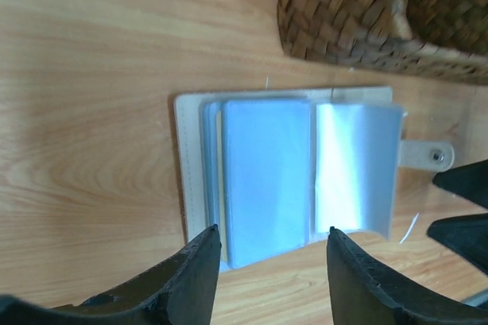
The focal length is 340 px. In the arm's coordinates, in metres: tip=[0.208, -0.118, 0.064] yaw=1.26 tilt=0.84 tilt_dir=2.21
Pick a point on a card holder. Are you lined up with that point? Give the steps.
Card holder: at (268, 175)
Where the gripper would land if it went straight down: (228, 208)
Offset right in the picture ≈ 0.025 m
Offset up in the picture ≈ 0.016 m
Picture right, in the arm's axes = (cos(yaw), sin(yaw)) = (cos(1.26), sin(1.26)) = (0.306, 0.952)
Picture up, in the arm's axes = (-sin(yaw), cos(yaw)) = (-0.952, 0.306)
Move = offset right * picture right + offset up * picture up = 0.025 * (0.306, 0.952) + 0.016 * (-0.952, 0.306) = (-0.008, 0.029) m
Target = tip + move = (0.208, -0.118) + (-0.008, 0.029) = (0.200, -0.089) m
Distance to move = sqrt((-0.008)^2 + 0.029^2) = 0.030 m
Lined up (within 0.02 m)? 0.030 >= 0.02, so no
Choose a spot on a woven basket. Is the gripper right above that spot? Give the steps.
Woven basket: at (411, 40)
Where the gripper would land if it went straight down: (228, 208)
Offset right in the picture ≈ 0.052 m
Offset up in the picture ≈ 0.082 m
Picture right, in the arm's axes = (cos(yaw), sin(yaw)) = (cos(1.26), sin(1.26)) = (0.306, 0.952)
Picture up, in the arm's axes = (-sin(yaw), cos(yaw)) = (-0.952, 0.306)
Move = offset right * picture right + offset up * picture up = 0.052 * (0.306, 0.952) + 0.082 * (-0.952, 0.306) = (-0.062, 0.075) m
Target = tip + move = (0.208, -0.118) + (-0.062, 0.075) = (0.146, -0.043) m
Distance to move = sqrt((-0.062)^2 + 0.075^2) = 0.097 m
Lined up (within 0.02 m)? 0.097 >= 0.02, so no
